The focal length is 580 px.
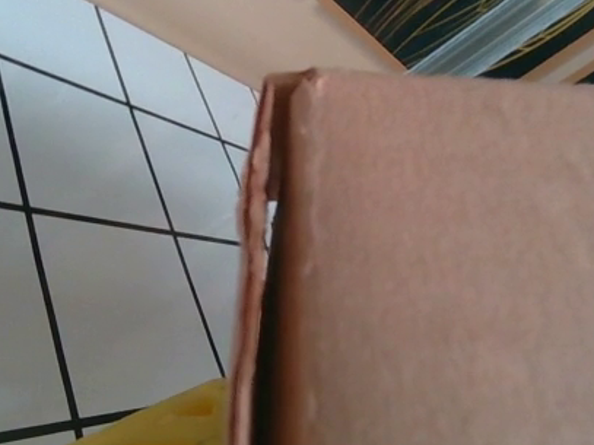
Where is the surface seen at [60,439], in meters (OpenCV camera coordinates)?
(-0.089, 0.082, 0.212)

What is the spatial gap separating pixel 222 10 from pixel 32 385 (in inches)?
15.66

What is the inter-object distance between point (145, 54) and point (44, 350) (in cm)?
27.7

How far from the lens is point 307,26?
0.59 m

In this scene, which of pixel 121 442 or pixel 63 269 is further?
pixel 63 269

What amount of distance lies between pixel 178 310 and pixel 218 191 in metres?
0.12

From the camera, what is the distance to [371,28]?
0.64m

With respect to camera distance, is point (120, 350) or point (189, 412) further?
point (120, 350)

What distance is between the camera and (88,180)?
11.91 inches

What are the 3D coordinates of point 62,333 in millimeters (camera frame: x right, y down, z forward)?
(-100, 47, 237)

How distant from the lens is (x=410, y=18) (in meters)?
0.65

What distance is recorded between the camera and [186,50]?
50.7 centimetres

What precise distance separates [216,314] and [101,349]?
9.2 cm

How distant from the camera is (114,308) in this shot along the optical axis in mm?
270

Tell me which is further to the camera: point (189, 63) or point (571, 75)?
point (571, 75)

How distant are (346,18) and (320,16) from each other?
1.39 inches

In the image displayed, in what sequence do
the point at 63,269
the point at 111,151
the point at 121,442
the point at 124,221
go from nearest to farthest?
the point at 121,442
the point at 63,269
the point at 124,221
the point at 111,151

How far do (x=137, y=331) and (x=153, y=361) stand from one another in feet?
0.05

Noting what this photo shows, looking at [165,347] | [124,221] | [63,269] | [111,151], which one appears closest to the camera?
[63,269]

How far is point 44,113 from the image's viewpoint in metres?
0.30

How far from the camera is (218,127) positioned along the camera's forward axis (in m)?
0.47

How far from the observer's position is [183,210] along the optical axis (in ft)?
1.19

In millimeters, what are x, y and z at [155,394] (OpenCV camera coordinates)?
(-65, 79, 263)
